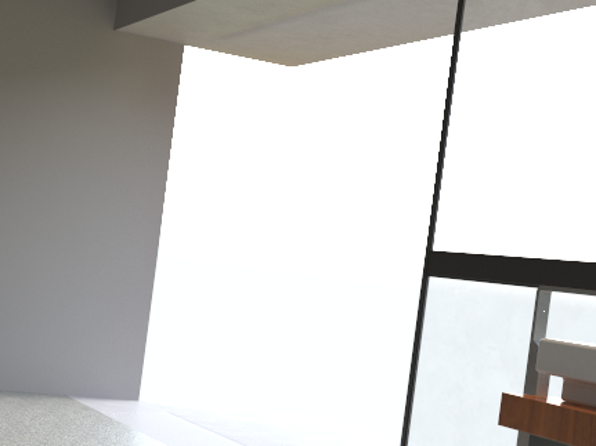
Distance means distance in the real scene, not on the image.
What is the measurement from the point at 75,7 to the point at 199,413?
2.64 m

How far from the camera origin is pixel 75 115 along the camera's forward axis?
24.8 ft

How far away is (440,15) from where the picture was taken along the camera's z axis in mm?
6251

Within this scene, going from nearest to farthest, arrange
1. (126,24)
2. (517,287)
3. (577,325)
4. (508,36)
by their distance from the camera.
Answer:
(577,325) < (517,287) < (508,36) < (126,24)

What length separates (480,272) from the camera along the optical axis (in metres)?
4.16

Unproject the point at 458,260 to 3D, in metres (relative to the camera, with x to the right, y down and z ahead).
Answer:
(0.55, 0.13, 4.28)

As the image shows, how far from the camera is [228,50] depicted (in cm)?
791

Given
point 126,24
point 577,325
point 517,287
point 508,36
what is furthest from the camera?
point 126,24

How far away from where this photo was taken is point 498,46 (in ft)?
23.3

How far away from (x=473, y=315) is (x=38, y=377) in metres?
2.71

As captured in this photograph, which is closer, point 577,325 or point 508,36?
point 577,325

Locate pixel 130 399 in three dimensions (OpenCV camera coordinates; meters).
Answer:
(-1.07, 1.14, 7.79)

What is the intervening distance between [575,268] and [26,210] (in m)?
4.45

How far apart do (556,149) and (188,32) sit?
234cm

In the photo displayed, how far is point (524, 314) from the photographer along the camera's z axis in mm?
6399

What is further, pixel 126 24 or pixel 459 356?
pixel 126 24

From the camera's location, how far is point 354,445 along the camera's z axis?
7.11m

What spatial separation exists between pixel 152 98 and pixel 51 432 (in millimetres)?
2616

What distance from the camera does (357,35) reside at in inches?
274

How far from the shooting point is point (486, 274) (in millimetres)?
4130

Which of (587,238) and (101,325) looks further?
(101,325)

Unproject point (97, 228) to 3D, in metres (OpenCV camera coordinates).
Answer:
(-1.26, 0.03, 7.65)

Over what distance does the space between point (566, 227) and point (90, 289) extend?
2989 mm
